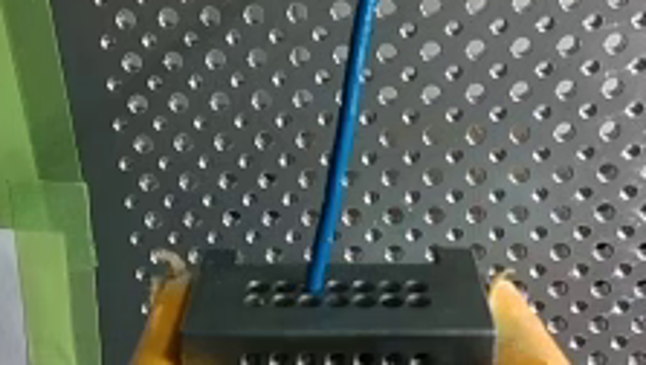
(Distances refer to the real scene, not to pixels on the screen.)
The Euclidean distance from the spot at pixel (285, 183) to the spot at pixel (276, 218) measures 20 mm.
The camera is separated from the spot at pixel (276, 218) by 434 mm.
The segment joining the spot at pixel (221, 24) and the spot at pixel (346, 253) has a length of 128 mm.
Along the camera's viewing axis, the spot at pixel (285, 183) is 424 mm out.
The camera depth at the spot at pixel (346, 253) is 436 mm.
